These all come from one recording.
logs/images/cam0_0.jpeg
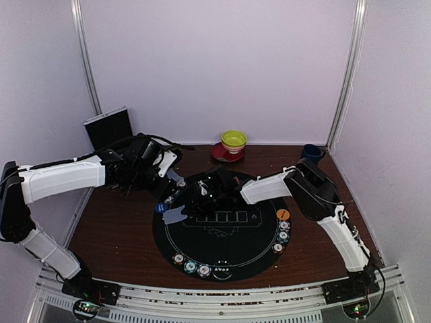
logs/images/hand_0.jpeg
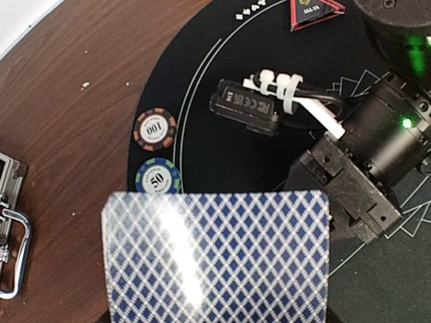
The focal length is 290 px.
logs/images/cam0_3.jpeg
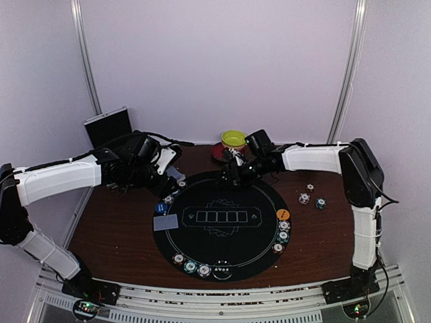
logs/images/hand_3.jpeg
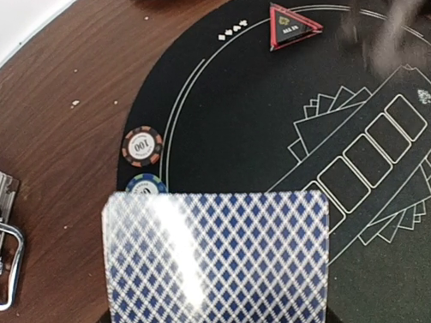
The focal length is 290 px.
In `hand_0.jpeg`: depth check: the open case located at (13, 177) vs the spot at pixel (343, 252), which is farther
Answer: open case located at (13, 177)
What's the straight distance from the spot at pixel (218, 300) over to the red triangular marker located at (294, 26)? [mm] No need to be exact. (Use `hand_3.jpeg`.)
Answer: 304
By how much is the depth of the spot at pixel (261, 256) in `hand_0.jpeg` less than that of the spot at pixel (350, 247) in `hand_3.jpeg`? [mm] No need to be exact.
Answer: 161
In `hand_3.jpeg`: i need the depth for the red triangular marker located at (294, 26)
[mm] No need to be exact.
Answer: 291
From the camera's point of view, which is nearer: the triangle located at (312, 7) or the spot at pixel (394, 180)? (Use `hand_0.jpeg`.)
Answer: spot at pixel (394, 180)
